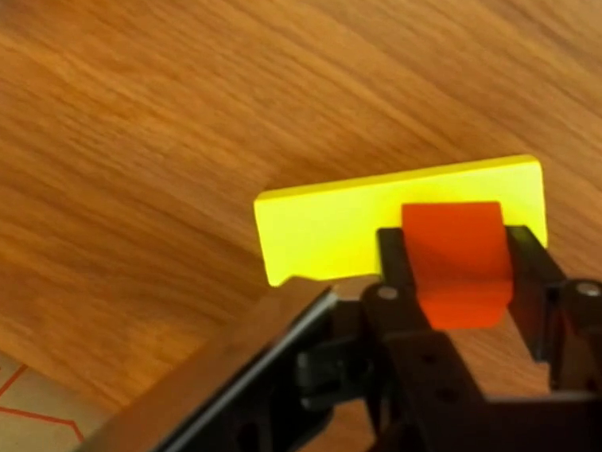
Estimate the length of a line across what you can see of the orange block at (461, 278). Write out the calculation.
True size ~ 3.6 cm
Edges: (449, 203), (470, 327)
Size in pixels = sqrt((470 - 449)**2 + (327 - 203)**2) = 126 px
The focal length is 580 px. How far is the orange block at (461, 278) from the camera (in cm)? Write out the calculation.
Distance = focal length * true size / size in pixels = 580 * 3.6 / 126 = 16.6 cm
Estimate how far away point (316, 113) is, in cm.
19.5
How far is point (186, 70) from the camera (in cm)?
19.4
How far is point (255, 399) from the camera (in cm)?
9.7
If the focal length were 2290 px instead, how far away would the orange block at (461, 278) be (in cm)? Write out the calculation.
Distance = focal length * true size / size in pixels = 2290 * 3.6 / 126 = 65.4 cm
